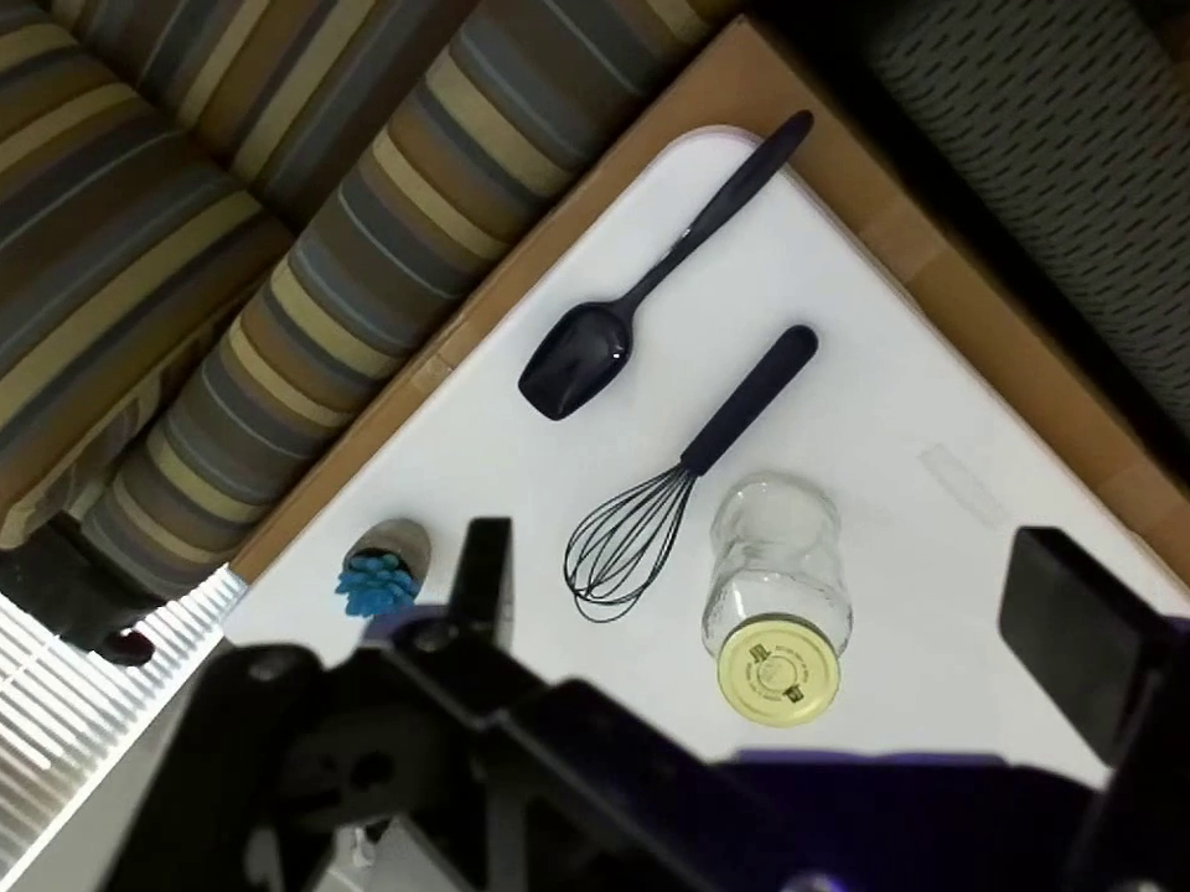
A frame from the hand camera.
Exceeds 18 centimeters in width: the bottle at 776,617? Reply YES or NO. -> NO
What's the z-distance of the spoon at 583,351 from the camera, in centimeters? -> 60.9 centimeters
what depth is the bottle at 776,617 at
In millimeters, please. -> 507 millimeters
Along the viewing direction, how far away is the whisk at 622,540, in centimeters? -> 68.9 centimeters
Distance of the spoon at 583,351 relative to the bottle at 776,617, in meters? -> 0.219 meters
